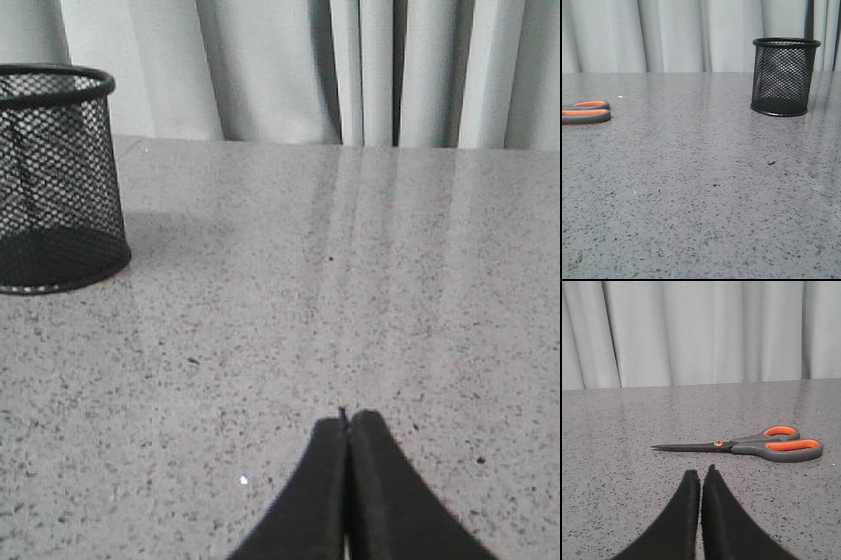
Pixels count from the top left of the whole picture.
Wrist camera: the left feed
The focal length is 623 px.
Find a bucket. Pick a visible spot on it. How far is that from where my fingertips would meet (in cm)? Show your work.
Where the fingertips would meet: at (354, 462), depth ≈ 11.7 cm
Bucket: at (32, 178), depth ≈ 29.1 cm
Forward = object depth - fingertip depth = 29.1 - 11.7 = 17.4 cm
Right of the fingertips ≈ -14.8 cm
Down from the fingertips ≈ -8.5 cm
Total distance = √(forward² + right² + down²) = √(17.4² + (-14.8)² + (-8.5)²) = 24.4 cm
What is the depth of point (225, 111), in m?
0.60
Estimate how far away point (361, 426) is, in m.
0.11
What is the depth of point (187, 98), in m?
0.58
